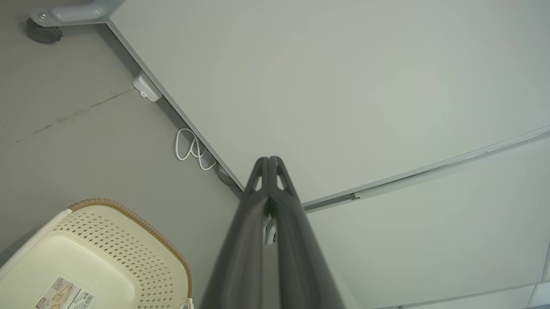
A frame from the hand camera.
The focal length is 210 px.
Does the camera see the basket at (99, 249) at a greater distance than point (230, 18)?
=> No.
Does the camera see point (423, 207) at a greater distance than point (106, 251)?
=> Yes.
Does the camera see point (347, 143) at a greater distance than point (107, 232)?
=> Yes.
Does the camera see point (48, 39) at a greater distance than point (45, 174)?
=> Yes.
